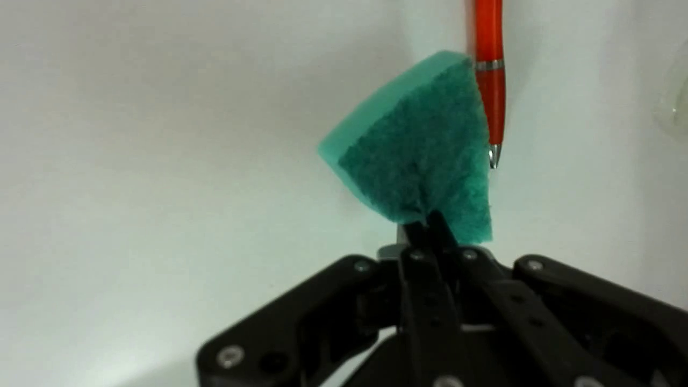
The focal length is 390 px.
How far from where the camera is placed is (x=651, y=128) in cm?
22.6

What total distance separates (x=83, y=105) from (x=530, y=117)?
0.207 metres

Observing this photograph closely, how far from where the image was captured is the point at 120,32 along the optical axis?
15.0 centimetres

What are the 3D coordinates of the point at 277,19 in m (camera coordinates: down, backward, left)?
(-0.071, -0.159, 0.028)

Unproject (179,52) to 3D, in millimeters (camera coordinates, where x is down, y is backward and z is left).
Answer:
(-57, -157, 67)

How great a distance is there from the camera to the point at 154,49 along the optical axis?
0.155 m

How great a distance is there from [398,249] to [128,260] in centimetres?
13.8

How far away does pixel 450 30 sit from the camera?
17.6 cm

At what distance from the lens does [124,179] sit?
17.5cm

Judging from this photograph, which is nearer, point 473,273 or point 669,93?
point 473,273

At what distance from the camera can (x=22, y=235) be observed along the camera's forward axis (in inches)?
6.96

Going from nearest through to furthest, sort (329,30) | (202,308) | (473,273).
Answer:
1. (473,273)
2. (329,30)
3. (202,308)

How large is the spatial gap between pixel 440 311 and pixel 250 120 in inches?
4.78

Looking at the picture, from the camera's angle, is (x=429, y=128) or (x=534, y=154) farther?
(x=534, y=154)

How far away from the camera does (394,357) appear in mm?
87

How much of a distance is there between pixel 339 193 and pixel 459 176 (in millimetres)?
68

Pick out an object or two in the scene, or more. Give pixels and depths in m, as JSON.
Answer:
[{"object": "pen", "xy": [489, 92], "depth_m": 0.187}, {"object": "teal-green sponge", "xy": [430, 144], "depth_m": 0.145}]

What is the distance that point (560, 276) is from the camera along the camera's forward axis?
114mm
